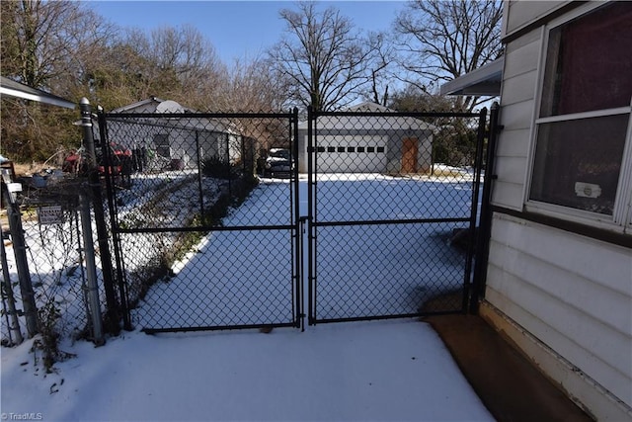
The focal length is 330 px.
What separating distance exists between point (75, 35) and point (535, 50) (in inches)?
835

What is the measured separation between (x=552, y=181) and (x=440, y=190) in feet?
33.8

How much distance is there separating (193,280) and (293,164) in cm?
218

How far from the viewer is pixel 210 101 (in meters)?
21.7

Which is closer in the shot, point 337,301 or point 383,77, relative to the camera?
point 337,301

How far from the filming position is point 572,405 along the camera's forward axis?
203 cm

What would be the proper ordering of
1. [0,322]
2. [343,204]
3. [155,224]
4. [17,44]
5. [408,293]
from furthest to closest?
[17,44] > [343,204] > [155,224] > [408,293] > [0,322]

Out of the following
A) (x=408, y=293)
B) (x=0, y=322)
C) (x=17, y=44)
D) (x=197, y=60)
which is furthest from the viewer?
(x=197, y=60)

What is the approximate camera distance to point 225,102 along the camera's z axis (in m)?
20.6

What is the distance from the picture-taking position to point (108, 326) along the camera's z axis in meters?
2.73

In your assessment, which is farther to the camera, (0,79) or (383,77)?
(383,77)

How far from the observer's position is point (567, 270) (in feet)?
6.88

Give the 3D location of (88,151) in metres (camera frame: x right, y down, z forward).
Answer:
(-1.65, -0.43, 2.38)

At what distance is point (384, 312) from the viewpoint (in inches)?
130

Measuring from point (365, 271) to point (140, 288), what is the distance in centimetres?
268

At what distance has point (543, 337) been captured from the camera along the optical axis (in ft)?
7.57

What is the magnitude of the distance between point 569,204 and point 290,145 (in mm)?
2083

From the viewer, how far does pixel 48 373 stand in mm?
2240

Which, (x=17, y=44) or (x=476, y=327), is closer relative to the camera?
(x=476, y=327)

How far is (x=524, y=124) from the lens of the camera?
2.41 metres

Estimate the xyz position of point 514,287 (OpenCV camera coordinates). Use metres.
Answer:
(1.58, 0.60, 2.59)

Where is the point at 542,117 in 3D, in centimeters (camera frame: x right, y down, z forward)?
(157, -65, 226)

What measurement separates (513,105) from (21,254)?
3811mm
